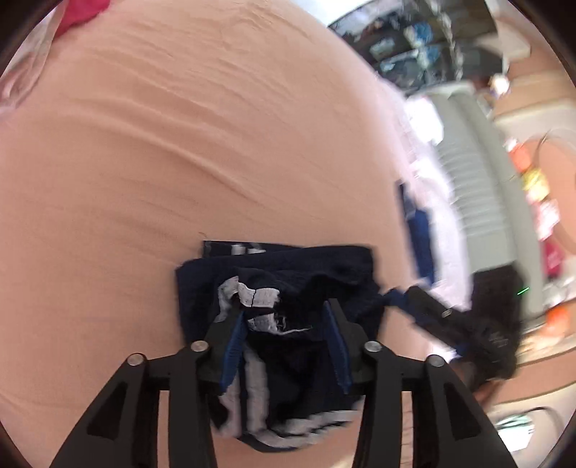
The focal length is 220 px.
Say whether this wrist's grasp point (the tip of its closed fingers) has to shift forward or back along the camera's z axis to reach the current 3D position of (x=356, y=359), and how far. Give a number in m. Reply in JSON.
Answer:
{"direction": "back", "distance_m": 0.060}

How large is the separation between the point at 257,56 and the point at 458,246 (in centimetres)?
95.2

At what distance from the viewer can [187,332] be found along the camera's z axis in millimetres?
127

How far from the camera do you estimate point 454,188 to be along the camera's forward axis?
2.870 ft

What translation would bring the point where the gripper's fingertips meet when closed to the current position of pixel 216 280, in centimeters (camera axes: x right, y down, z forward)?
(-4.5, -1.2, 1.1)

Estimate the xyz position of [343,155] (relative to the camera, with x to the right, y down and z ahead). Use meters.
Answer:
(0.094, -0.144, 0.327)

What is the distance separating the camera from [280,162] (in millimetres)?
227

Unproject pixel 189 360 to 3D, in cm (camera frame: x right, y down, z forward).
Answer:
(-3.3, 3.9, 6.3)

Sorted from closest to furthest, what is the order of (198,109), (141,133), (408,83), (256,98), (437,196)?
(141,133)
(198,109)
(256,98)
(437,196)
(408,83)

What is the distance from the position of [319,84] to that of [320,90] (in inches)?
1.07

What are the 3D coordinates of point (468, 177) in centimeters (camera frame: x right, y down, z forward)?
(95.2, -35.1, 81.3)

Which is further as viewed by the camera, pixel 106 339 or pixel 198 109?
pixel 198 109

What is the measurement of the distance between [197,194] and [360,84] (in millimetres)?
714

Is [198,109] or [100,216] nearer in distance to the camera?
[100,216]

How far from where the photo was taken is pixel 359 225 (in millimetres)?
308

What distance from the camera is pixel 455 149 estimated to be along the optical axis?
34.35 inches

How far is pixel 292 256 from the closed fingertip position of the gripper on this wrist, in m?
0.063

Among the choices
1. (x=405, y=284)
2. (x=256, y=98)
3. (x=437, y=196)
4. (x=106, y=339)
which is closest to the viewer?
(x=106, y=339)

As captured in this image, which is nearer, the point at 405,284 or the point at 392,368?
the point at 392,368

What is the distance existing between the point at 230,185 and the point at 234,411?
7.16 inches

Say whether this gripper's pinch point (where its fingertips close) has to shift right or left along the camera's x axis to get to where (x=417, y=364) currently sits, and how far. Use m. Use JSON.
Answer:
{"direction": "right", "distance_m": 0.050}

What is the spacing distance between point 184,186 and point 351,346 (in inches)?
6.01

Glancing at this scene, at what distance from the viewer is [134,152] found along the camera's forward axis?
12.7 centimetres

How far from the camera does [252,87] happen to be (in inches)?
8.81

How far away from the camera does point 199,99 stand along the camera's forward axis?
172 millimetres

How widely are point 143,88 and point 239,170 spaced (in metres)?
0.129

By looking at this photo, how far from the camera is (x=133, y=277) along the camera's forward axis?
117mm
